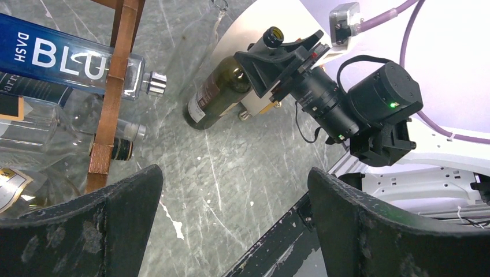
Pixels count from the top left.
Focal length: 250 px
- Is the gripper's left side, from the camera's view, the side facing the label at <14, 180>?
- Yes.
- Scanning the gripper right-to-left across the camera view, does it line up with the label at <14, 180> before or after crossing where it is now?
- After.
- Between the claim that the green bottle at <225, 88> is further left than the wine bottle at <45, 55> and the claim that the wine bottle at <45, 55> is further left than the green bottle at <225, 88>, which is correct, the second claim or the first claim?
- The second claim.
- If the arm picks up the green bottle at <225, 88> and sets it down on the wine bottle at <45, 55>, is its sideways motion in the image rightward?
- No.
